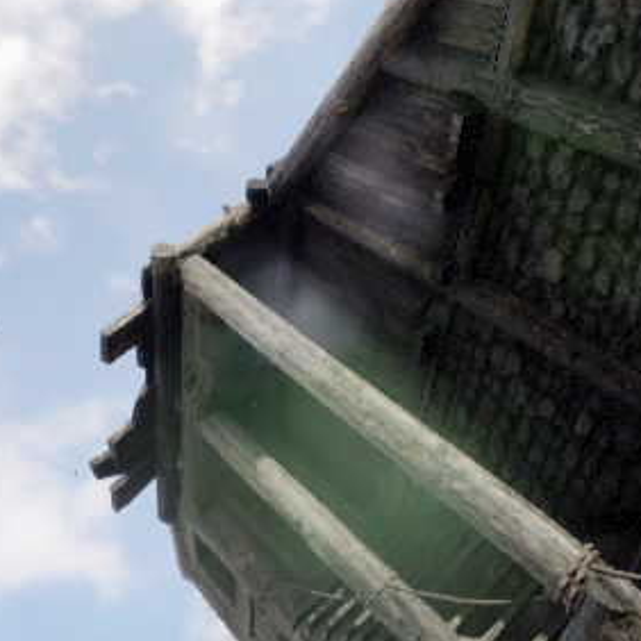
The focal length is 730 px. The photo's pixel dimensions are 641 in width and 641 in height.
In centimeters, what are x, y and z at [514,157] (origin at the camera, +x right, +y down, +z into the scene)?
(191, -165, 730)

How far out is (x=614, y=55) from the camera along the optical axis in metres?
6.13

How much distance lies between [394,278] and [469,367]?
1363mm

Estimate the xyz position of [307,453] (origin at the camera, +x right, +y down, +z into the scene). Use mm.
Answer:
(-260, 2091, 12530)

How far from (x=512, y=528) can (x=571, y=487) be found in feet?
8.96

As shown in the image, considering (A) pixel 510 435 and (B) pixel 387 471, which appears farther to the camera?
(B) pixel 387 471

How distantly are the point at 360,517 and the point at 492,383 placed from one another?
151 inches

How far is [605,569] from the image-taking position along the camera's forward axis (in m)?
5.92

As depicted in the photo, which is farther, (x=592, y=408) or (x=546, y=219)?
(x=592, y=408)

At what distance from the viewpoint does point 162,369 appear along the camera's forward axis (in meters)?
9.61

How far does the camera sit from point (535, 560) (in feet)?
20.3

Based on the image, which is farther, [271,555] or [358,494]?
[358,494]

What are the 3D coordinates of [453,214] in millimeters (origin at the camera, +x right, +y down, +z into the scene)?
(1449, -1217, 8175)

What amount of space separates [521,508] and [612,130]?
3.21 m

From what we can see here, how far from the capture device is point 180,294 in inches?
369

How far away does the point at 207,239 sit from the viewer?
29.5 ft

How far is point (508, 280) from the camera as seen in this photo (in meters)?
8.07

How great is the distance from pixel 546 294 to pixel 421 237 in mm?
1573

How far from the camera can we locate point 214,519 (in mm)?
11239

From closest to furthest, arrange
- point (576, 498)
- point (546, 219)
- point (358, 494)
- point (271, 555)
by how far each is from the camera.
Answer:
point (546, 219) < point (576, 498) < point (271, 555) < point (358, 494)

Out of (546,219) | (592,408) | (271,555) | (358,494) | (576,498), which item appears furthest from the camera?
(358,494)

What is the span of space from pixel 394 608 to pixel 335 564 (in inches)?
30.5

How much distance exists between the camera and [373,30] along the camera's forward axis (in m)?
7.62
